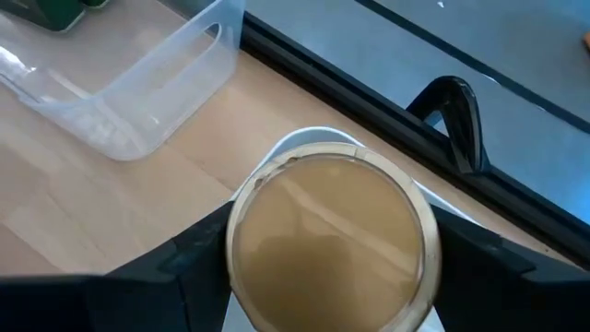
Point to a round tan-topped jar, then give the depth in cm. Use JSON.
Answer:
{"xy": [333, 234], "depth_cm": 8.0}

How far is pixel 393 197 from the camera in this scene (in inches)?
3.22

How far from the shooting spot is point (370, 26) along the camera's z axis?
1.36 m

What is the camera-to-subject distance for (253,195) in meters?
0.08

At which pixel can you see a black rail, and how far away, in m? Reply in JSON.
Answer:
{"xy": [370, 101], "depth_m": 0.226}

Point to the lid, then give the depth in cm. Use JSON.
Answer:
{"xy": [241, 242], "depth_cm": 7.9}

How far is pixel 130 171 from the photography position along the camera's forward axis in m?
0.20

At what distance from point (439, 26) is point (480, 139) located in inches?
63.04

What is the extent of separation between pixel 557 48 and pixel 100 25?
2.10m

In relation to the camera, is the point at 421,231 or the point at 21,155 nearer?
the point at 421,231

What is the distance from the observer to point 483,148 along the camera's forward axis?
20.3 centimetres

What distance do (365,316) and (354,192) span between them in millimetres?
31

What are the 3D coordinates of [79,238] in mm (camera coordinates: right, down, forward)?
(-129, 43, 178)

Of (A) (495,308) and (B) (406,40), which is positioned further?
(B) (406,40)

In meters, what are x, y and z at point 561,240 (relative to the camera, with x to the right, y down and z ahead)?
(0.181, 0.050, 0.201)

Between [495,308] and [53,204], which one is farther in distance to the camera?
[53,204]

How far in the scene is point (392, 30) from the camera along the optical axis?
4.505 ft

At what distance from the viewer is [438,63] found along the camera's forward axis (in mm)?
1332

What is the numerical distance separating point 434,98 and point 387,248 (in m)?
0.19

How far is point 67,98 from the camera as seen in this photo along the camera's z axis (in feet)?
0.68
